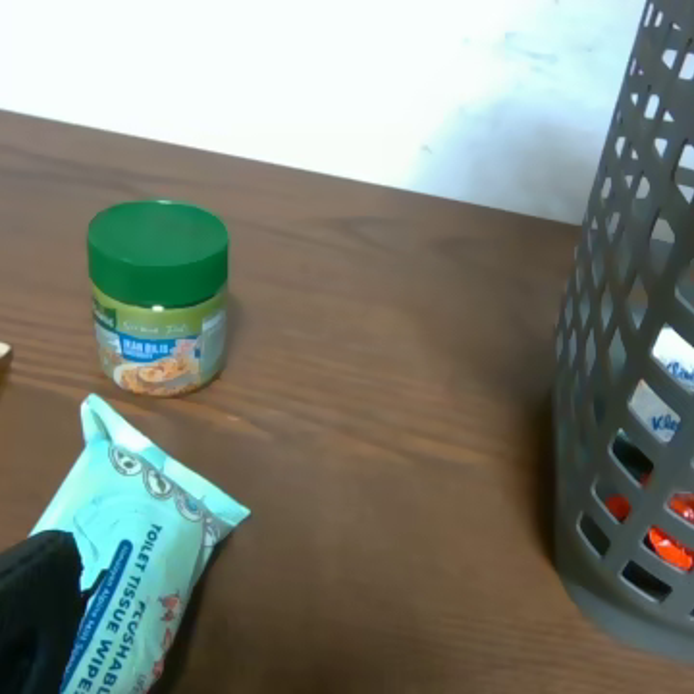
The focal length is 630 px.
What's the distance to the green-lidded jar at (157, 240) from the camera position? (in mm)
297 millimeters, roughly.
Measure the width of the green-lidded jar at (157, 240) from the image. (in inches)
Maybe 2.4 inches.
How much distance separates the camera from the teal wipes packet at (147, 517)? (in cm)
Somewhere near 22.4 centimeters.
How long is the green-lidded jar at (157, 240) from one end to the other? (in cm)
9.9 centimeters, roughly.
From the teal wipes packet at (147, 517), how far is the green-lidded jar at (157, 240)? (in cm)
They're about 13.6 centimeters apart.
